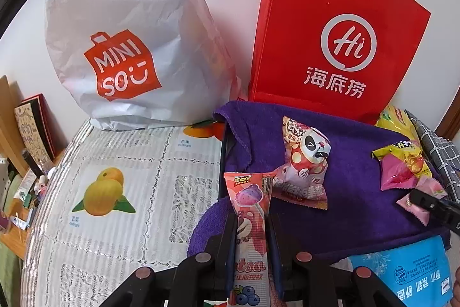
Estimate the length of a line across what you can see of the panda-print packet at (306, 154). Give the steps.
Physical size ≈ 8.0 cm
Opposite edges: (297, 204), (311, 127)
Apparent size = √((311 − 297)² + (204 − 127)²) = 78 px
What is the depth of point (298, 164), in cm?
18.1
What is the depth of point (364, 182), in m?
0.24
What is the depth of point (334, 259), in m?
0.13
